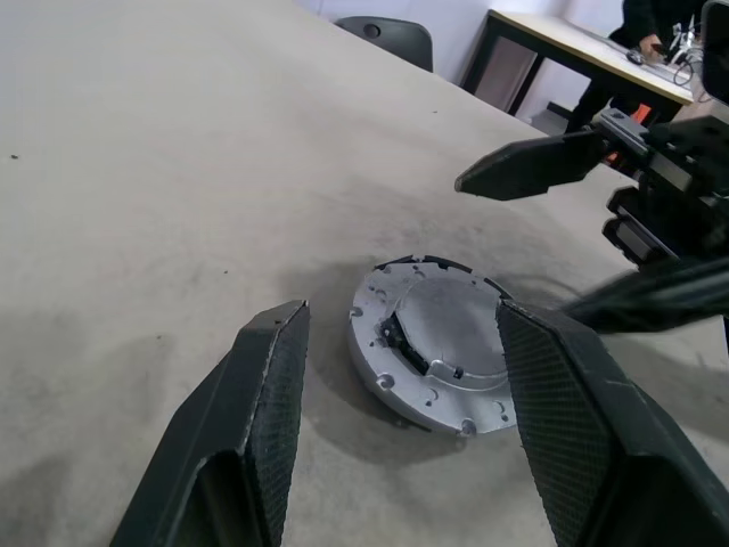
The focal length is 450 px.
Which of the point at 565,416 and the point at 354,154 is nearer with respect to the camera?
the point at 565,416

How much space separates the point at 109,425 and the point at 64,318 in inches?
1.84

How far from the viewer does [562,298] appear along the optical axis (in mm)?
253

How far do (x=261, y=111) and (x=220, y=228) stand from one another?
0.489 ft

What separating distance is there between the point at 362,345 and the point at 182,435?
9.7 centimetres

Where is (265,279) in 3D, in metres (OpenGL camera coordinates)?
(-0.043, 0.000, -0.197)

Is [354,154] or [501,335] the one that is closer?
[501,335]

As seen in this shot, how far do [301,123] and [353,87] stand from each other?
0.406ft

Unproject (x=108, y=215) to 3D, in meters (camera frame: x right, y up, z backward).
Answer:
(-0.114, 0.028, -0.197)

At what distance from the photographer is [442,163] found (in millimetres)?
349

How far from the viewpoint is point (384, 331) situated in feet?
0.535

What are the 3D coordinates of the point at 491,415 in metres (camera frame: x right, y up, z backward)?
(0.043, -0.046, -0.150)

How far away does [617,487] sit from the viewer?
6.0 centimetres

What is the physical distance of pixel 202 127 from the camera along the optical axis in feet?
0.923

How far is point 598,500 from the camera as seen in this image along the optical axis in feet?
0.206

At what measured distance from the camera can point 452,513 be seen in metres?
0.141

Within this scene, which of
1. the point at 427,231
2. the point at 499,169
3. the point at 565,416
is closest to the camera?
the point at 565,416

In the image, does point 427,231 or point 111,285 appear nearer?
point 111,285

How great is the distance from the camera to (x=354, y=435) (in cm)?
15.2

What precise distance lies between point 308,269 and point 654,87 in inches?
53.41

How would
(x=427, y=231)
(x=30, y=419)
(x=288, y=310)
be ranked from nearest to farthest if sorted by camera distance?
1. (x=288, y=310)
2. (x=30, y=419)
3. (x=427, y=231)

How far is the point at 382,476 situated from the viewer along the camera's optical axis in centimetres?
14.4

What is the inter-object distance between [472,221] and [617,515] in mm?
242
